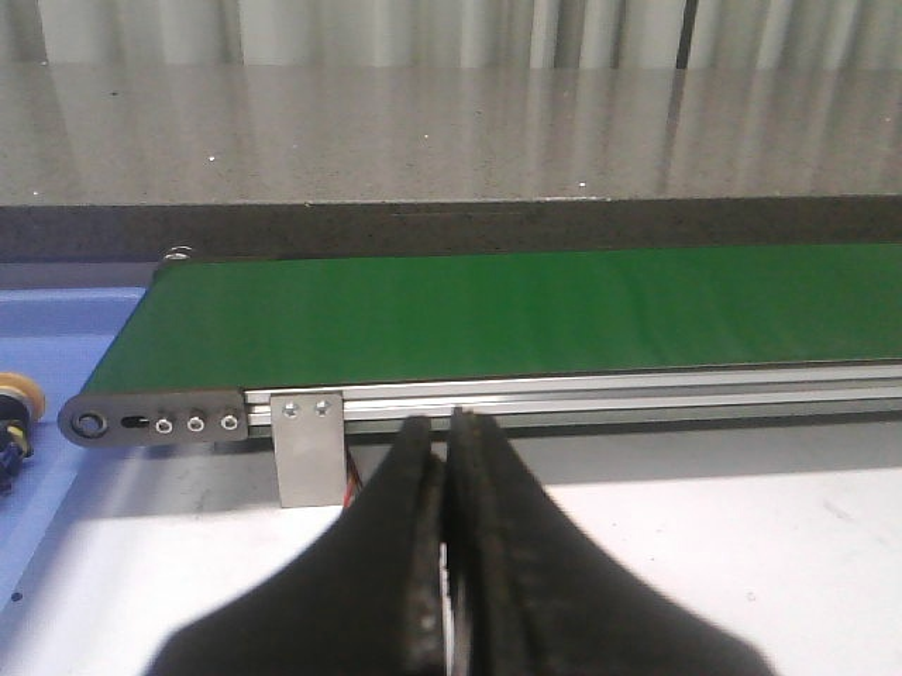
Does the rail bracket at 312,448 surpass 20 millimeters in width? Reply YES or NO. YES
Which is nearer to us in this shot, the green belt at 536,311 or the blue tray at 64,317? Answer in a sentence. In the depth comparison of the green belt at 536,311 and the blue tray at 64,317, the closer one is the green belt.
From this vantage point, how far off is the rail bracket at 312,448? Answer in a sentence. The estimated depth of the rail bracket at 312,448 from the camera is 33.8 centimeters.
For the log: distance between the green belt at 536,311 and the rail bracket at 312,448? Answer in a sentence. The green belt at 536,311 and the rail bracket at 312,448 sit about 14.6 centimeters from each other.
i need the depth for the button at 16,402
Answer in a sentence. In camera coordinates, the button at 16,402 has a depth of 37.9 centimeters.
